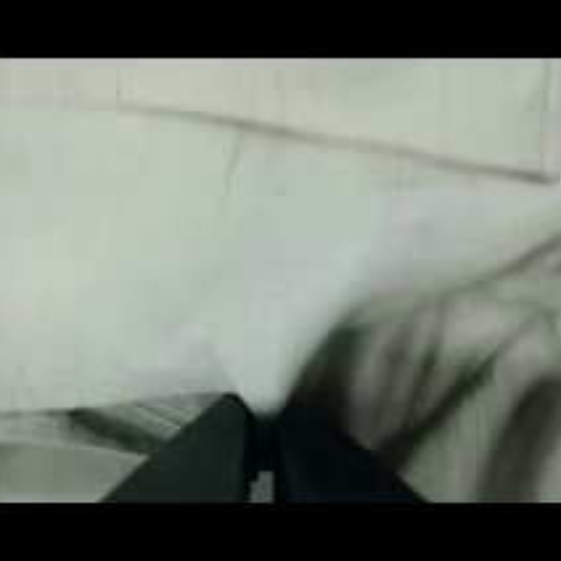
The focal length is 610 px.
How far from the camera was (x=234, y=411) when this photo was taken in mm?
137

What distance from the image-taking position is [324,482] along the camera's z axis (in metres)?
0.105

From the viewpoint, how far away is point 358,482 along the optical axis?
10.5 centimetres

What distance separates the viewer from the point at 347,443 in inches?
4.81

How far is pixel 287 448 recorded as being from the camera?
121mm

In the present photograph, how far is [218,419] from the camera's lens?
0.433ft

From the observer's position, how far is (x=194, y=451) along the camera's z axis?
4.52 inches

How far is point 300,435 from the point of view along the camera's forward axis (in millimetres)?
126

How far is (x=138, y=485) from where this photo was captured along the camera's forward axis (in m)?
0.100
